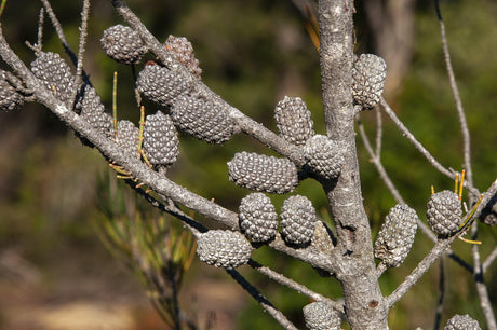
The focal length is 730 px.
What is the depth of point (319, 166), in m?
0.27
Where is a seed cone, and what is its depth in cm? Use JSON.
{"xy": [263, 173], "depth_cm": 27.8}
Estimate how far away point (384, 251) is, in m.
0.29
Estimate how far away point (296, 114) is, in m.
0.29
